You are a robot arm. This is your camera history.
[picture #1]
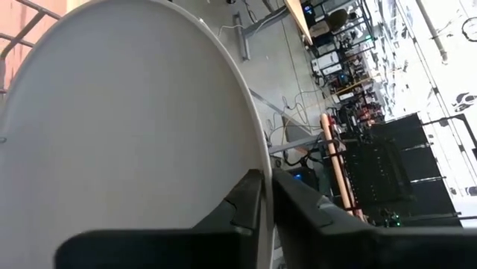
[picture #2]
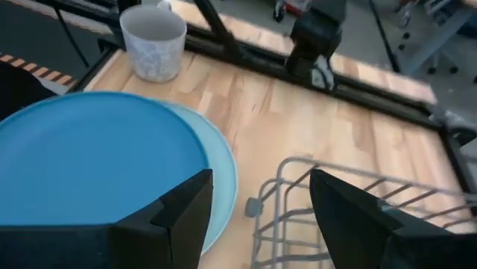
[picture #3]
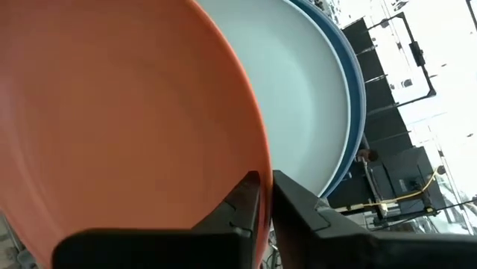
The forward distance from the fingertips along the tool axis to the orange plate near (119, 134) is 3.5 centimeters.
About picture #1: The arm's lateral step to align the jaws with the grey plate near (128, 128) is 8.3 centimeters to the left.
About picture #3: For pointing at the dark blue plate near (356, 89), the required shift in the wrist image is up.
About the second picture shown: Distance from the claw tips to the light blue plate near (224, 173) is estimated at 25.8 centimeters.
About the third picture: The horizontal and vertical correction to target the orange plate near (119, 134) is 8.0 centimeters to the left and 0.7 centimeters up.
